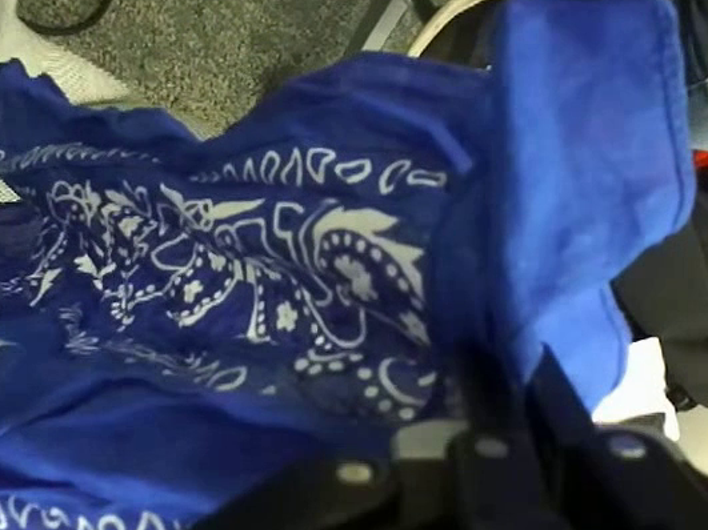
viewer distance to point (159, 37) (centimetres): 122.3
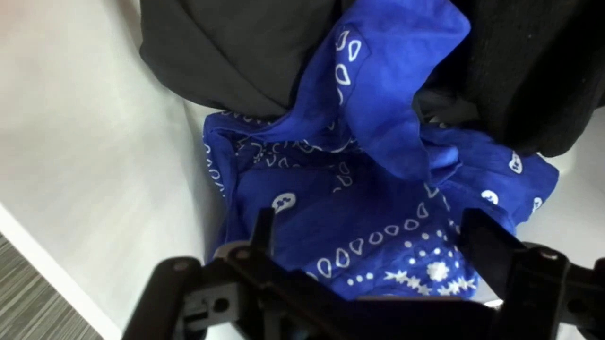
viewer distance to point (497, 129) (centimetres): 21.1
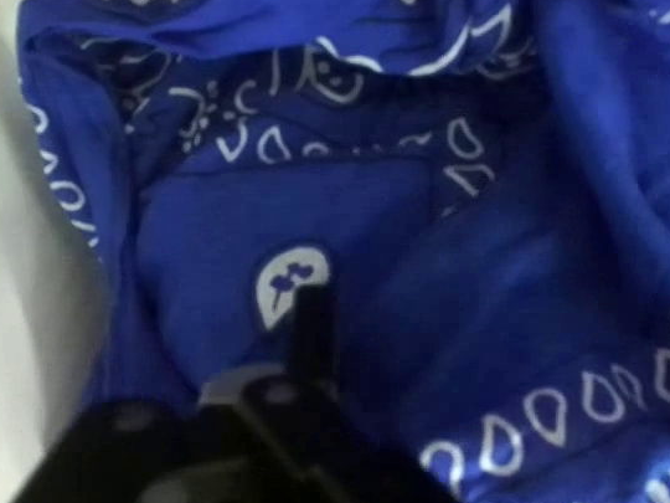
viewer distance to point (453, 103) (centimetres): 16.6
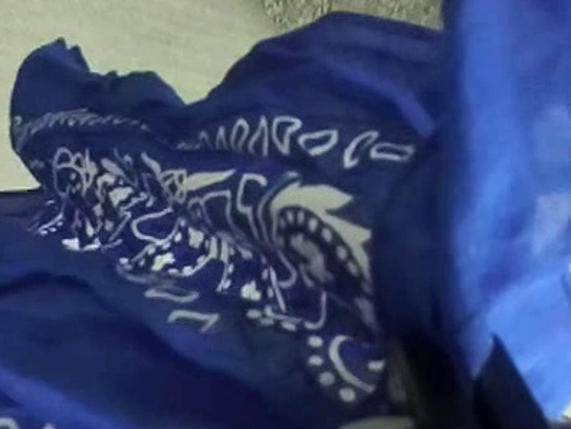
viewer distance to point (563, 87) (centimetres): 15.6
